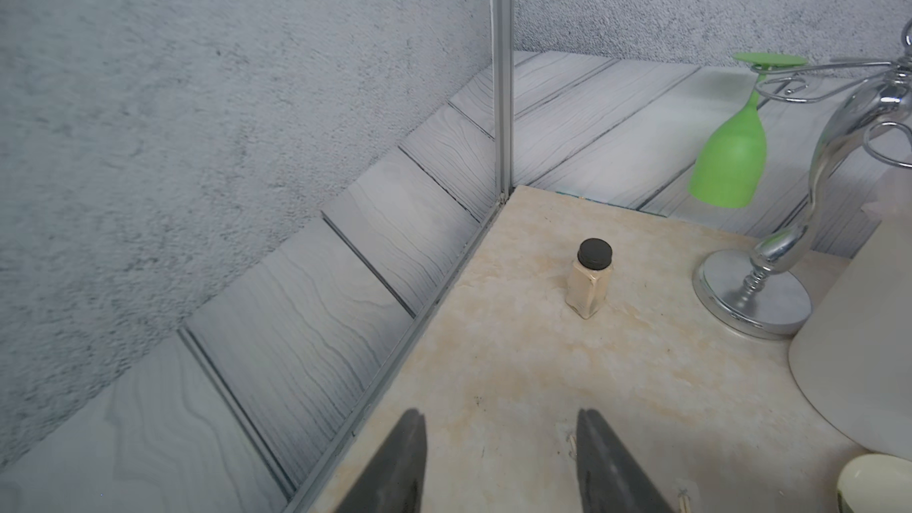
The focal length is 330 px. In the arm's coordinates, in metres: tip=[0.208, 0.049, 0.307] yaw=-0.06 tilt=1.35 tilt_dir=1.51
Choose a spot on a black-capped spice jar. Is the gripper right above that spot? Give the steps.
Black-capped spice jar: at (590, 276)
Spot straight below the gripper: below the image
Offset right in the image ≈ 0.122 m
Offset up in the image ≈ 0.247 m
Image right, in the arm's axes = (cos(yaw), sin(yaw)) = (cos(-0.06), sin(-0.06)) = (0.998, -0.060)
Image up, in the arm's axes = (-sin(yaw), cos(yaw)) = (0.060, 0.998)
Move = offset right × image right + offset up × image up = 0.122 × (0.998, -0.060) + 0.247 × (0.060, 0.998) = (0.137, 0.239) m
New position = tip + move = (0.208, 0.049) + (0.137, 0.239) = (0.345, 0.288) m
Length of the move = √(0.137² + 0.239²) = 0.275 m
Lined up (within 0.02 m)? 0.275 ≥ 0.02, so no
